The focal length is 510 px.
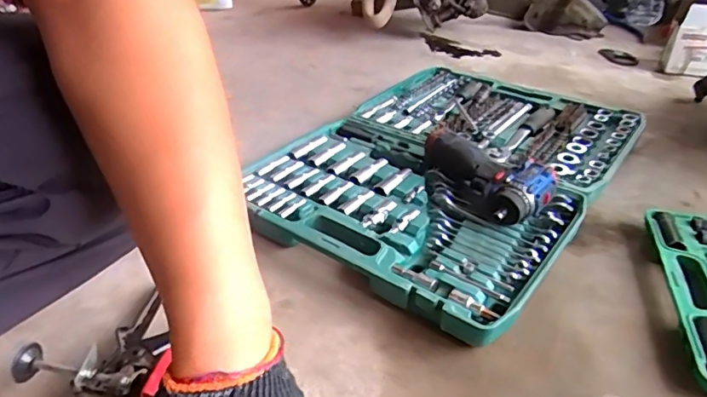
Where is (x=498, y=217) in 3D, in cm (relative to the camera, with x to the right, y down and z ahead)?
(19.0, 2.5, 67.4)

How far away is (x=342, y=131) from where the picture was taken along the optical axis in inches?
36.32

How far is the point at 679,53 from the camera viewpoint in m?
1.268

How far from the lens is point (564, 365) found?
545mm

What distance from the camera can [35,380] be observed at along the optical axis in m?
0.517

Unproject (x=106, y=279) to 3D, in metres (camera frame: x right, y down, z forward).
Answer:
(-0.304, 0.099, 0.635)

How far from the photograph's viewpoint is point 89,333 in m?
0.580

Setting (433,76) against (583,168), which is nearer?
(583,168)

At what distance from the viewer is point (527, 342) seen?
1.877 feet

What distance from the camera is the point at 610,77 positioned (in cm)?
127.9

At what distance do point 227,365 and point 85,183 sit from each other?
16.4 centimetres

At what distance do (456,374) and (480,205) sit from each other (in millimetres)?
250

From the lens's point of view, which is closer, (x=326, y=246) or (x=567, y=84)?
(x=326, y=246)

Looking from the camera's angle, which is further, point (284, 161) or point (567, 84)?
point (567, 84)

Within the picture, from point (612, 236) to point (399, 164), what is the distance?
12.85 inches

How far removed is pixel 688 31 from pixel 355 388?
3.985 ft

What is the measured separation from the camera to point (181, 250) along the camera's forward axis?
261mm

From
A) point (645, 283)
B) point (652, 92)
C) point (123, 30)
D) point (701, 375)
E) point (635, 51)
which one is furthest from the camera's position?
point (635, 51)

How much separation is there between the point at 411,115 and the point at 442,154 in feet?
0.691

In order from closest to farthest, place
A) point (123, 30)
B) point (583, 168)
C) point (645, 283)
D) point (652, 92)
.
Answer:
point (123, 30) → point (645, 283) → point (583, 168) → point (652, 92)

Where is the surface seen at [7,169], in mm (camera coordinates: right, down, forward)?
(-215, -18, 320)

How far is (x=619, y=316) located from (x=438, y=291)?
0.217 metres

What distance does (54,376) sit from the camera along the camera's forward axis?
1.714ft
